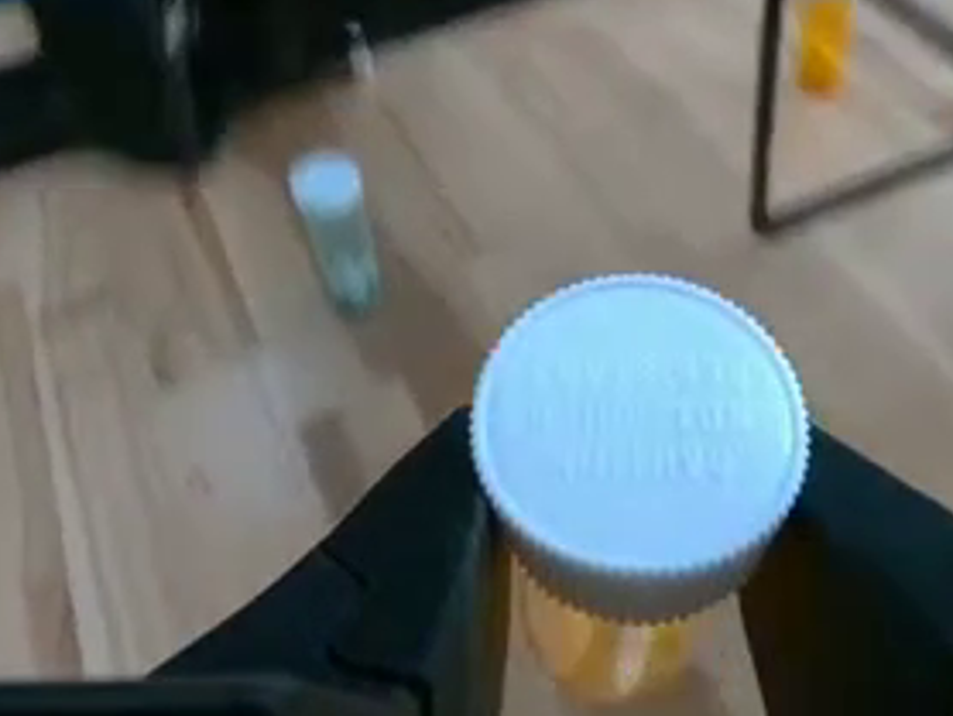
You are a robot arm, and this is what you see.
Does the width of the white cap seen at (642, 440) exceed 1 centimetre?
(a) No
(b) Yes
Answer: (b) Yes
